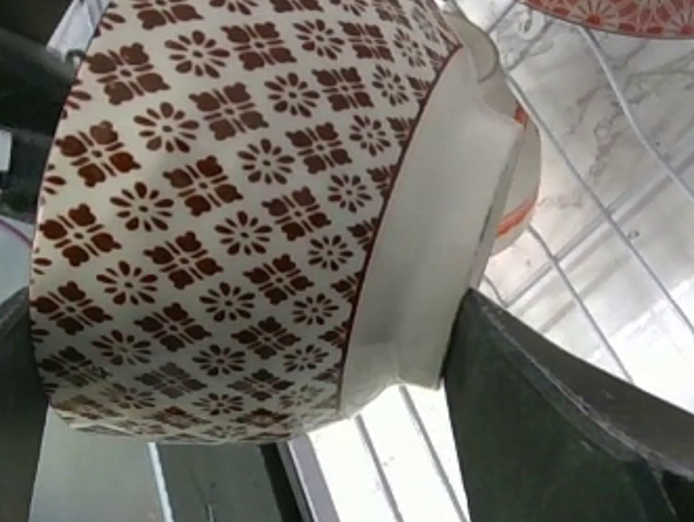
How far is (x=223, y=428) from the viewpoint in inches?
5.59

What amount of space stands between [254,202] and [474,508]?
0.060 meters

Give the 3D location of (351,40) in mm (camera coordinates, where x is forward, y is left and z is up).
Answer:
(126, -1, 34)

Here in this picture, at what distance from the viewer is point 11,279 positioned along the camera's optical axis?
2.985ft

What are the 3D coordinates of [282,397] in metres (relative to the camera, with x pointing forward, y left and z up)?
(0.135, 0.011, -0.022)

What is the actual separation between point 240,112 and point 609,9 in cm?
16.7

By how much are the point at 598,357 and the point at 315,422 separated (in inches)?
9.25

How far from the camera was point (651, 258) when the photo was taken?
340 mm

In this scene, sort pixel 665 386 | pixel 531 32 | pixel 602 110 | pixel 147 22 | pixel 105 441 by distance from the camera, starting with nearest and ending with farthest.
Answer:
1. pixel 147 22
2. pixel 665 386
3. pixel 602 110
4. pixel 531 32
5. pixel 105 441

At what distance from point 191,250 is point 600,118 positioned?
28.3 cm

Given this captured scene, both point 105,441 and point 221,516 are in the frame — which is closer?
point 221,516

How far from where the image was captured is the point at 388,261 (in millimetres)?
129

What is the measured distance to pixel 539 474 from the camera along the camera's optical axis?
10.4 cm

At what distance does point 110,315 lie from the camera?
0.405 feet

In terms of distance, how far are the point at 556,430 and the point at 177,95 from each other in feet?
0.219

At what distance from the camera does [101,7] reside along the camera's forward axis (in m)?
0.799

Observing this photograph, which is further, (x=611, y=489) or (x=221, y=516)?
(x=221, y=516)

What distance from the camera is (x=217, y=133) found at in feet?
0.381

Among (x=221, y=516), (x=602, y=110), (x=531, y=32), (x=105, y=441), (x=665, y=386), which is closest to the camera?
(x=665, y=386)

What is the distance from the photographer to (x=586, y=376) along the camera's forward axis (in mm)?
106

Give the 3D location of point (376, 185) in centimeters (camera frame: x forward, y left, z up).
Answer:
(12.4, -0.4, 1.2)

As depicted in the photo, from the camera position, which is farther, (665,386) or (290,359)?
(665,386)

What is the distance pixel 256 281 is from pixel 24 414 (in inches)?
1.62
